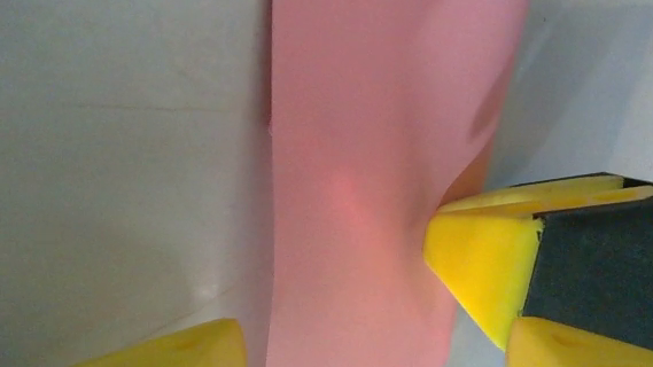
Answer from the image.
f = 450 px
Before approaching the sheet at pixel (x=378, y=129), the arm must first move 0.001 meters to the right and 0.030 meters up.
Looking down the gripper's axis, the fingertips are behind the sheet at pixel (x=378, y=129) by 0.045 meters.
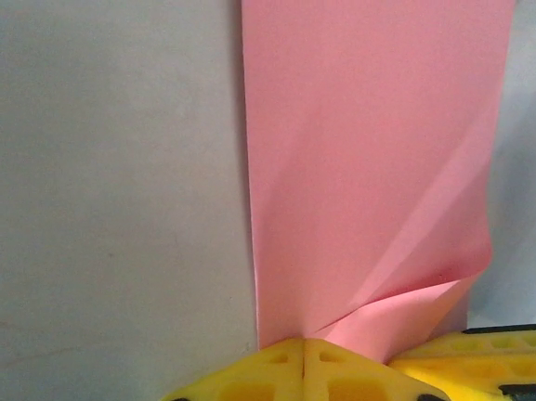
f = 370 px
Before approaching the sheet at pixel (x=372, y=167), the arm must first move 0.017 meters to the right and 0.045 meters up.
Looking down the gripper's axis, the fingertips are behind the sheet at pixel (x=372, y=167) by 0.019 meters.
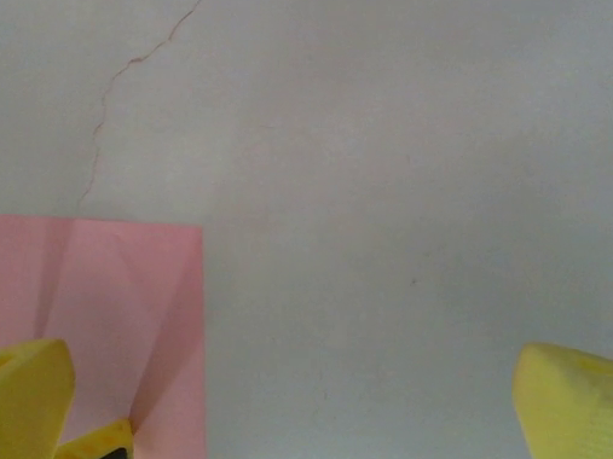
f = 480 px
Before approaching the thin crack at pixel (x=132, y=62), the arm must first move 0.079 meters to the left and 0.026 meters up.
Looking down the gripper's axis, the fingertips are behind the thin crack at pixel (x=132, y=62) by 0.168 meters.
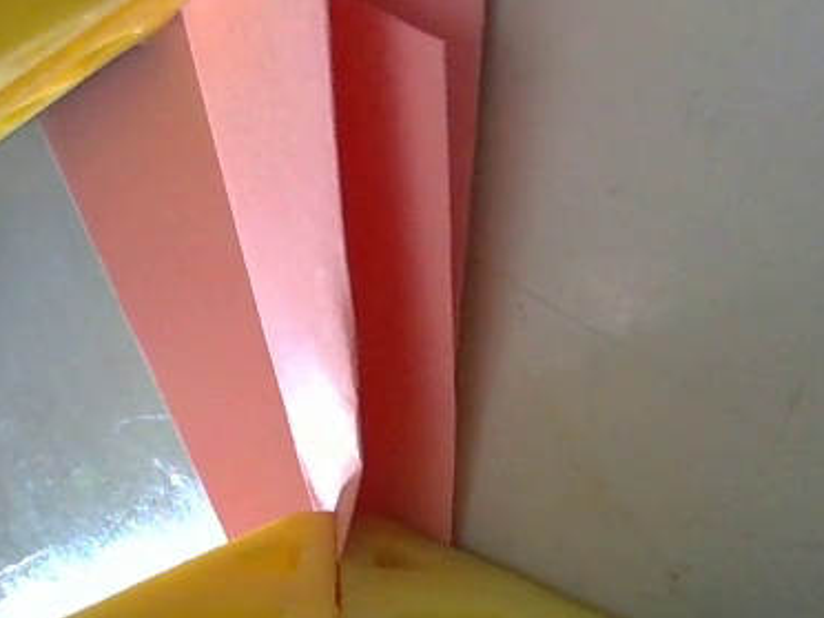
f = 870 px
Before approaching the plane at pixel (x=388, y=158), the arm must first move 0.004 meters to the right and 0.047 meters up.
